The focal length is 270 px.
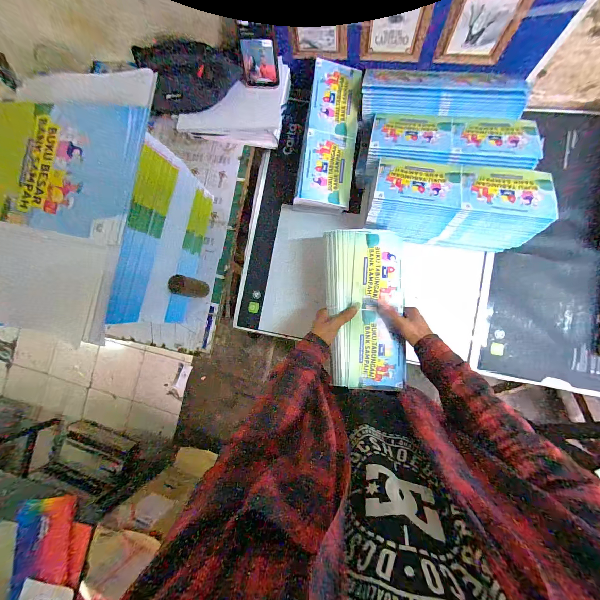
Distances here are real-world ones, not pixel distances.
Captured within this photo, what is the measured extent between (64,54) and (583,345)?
4.913 feet

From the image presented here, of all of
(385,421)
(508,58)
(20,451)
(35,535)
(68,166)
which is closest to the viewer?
(385,421)

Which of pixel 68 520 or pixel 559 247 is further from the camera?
pixel 68 520

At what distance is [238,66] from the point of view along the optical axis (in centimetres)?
60.0

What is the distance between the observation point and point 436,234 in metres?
0.574

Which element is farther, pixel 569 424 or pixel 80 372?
pixel 80 372

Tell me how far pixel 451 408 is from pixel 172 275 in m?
0.580

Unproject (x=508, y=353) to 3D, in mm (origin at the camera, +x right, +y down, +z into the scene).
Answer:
(452, 115, 589)

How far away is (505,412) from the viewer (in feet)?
1.276

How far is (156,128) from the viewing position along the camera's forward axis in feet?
2.480

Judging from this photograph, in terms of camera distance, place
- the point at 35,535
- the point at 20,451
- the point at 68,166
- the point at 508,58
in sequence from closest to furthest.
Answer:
the point at 68,166 → the point at 508,58 → the point at 35,535 → the point at 20,451

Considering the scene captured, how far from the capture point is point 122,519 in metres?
1.043

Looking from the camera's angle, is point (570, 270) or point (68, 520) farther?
point (68, 520)

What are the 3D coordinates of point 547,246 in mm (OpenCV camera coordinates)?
(534, -116, 586)

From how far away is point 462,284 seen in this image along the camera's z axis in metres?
0.642

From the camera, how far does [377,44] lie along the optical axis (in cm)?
55.9

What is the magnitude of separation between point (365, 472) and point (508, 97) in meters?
0.704

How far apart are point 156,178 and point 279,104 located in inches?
13.74

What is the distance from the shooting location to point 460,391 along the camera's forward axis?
0.420 meters

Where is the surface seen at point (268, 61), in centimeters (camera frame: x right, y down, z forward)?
(-6.7, -51.2, 58.2)

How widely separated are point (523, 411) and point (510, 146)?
111.2cm

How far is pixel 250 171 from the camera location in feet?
2.270

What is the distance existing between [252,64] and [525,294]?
0.778 m
